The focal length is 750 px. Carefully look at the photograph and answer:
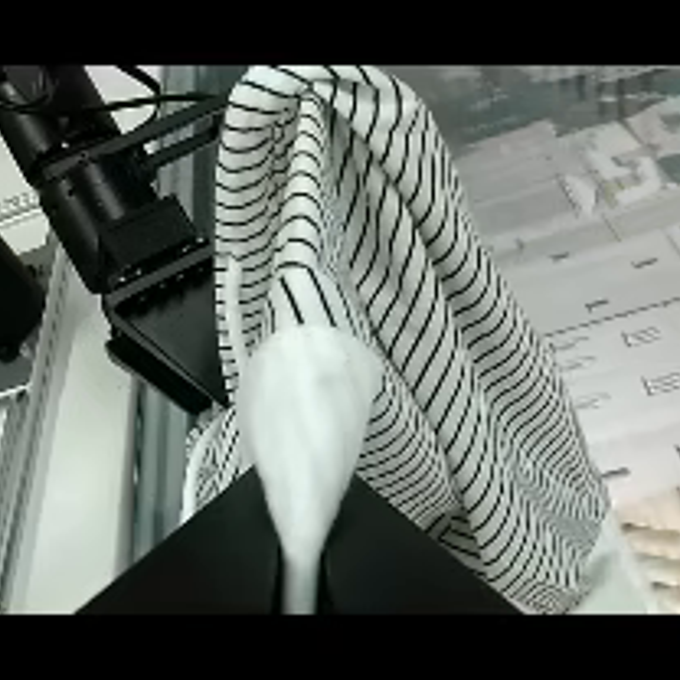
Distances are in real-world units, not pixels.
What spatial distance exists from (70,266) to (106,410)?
208mm

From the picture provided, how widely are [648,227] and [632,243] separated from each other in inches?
0.71

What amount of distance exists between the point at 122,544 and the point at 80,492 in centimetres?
6.5

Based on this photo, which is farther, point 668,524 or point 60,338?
point 60,338

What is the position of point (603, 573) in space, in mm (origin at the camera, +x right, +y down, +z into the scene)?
(129, 115, 371)

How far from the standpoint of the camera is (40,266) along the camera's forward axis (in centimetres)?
70.5

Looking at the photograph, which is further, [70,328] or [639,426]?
[70,328]

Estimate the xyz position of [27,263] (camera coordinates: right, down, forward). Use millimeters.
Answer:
(-302, -75, 714)

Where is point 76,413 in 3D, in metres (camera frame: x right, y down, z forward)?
(-0.208, 0.058, 0.581)

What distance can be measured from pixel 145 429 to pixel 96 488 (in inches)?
2.18

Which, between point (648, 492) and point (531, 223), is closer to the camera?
point (648, 492)

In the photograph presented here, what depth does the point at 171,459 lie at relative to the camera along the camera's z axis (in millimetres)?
519

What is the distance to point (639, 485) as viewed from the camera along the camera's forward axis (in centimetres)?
39.8

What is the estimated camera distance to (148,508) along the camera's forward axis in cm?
49.4

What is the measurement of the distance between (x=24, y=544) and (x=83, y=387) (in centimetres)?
14.2

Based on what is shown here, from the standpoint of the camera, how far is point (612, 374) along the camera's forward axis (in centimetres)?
44.8

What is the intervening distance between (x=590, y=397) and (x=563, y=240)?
0.451ft

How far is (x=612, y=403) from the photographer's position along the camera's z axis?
17.13 inches

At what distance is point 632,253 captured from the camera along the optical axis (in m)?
0.508

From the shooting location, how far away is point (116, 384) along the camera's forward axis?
0.591 meters

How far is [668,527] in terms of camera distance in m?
0.379
